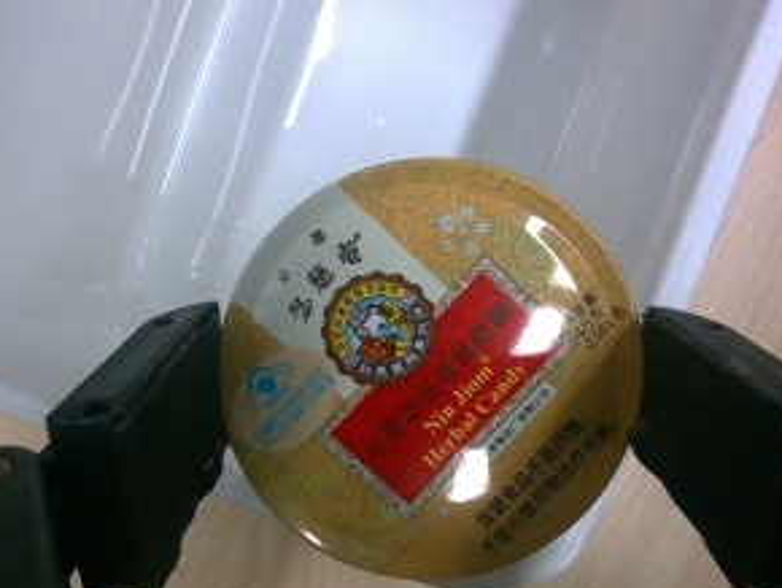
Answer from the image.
Wider than 0.09 m? I mean the round candy tin. (yes/no) no
The round candy tin — depth? 0.088 m
